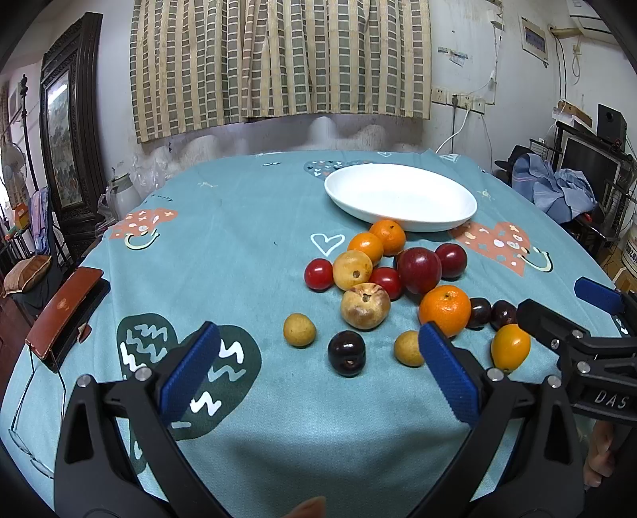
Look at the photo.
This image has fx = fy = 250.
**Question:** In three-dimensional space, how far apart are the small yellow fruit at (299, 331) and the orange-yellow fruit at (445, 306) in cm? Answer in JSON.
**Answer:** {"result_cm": 11.6}

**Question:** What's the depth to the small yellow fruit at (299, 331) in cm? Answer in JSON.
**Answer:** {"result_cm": 17.9}

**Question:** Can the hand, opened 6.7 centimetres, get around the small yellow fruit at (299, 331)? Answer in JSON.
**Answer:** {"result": true}

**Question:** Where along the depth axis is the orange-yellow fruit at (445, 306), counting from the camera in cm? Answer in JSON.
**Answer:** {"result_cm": 17.1}

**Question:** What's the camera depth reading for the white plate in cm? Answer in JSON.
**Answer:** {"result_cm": 40.2}

